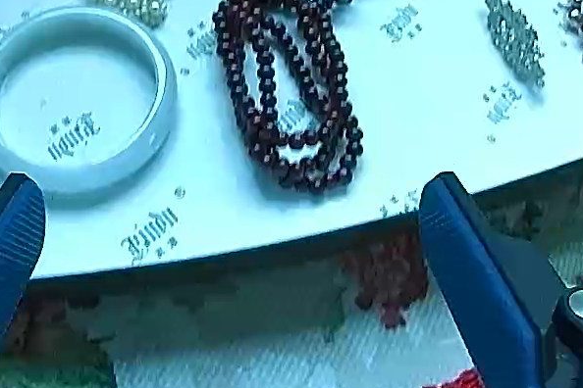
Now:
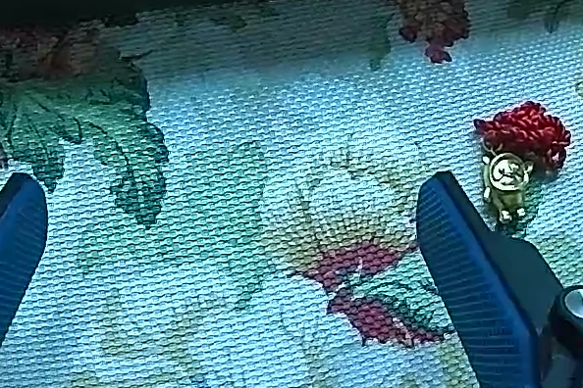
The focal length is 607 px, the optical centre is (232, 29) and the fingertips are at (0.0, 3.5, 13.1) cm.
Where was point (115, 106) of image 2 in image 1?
[85, 387]
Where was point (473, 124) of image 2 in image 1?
out of view
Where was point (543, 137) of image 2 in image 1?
out of view
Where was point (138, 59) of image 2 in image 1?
[104, 341]
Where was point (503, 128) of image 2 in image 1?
out of view
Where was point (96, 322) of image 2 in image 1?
out of view
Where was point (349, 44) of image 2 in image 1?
[305, 319]
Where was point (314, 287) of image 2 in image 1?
out of view
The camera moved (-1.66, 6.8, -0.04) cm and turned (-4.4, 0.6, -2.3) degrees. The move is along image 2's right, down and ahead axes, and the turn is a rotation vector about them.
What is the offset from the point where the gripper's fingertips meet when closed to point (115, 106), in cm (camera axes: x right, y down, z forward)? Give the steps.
Same point in image 1: (85, 387)
Lens distortion: too large to triangulate
Estimated depth ≈ 15.3 cm
Right of the camera = (x − centre x) × depth ÷ focal length = (115 − 232) × 15.3 ÷ 607 = -2.9 cm
Down from the camera = (y − centre y) × depth ÷ focal length = (106 − 29) × 15.3 ÷ 607 = 1.9 cm
From the fingertips = (right, down, depth) − fingertips = (-2.9, 1.9, 15.3) − (0.0, 3.5, 13.1) = (-2.9, -1.6, 2.2) cm
Between the fingers? no
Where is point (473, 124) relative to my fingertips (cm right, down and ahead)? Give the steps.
Same point in image 1: out of view, so can't triangulate
Estimated depth ≈ 15.6 cm
Right of the camera ≈ 6.6 cm
Down from the camera ≈ 2.6 cm
From the fingertips = (right, down, depth) − fingertips = (6.6, 2.6, 15.6) − (0.0, 3.5, 13.1) = (6.6, -0.9, 2.5) cm
Between the fingers? no
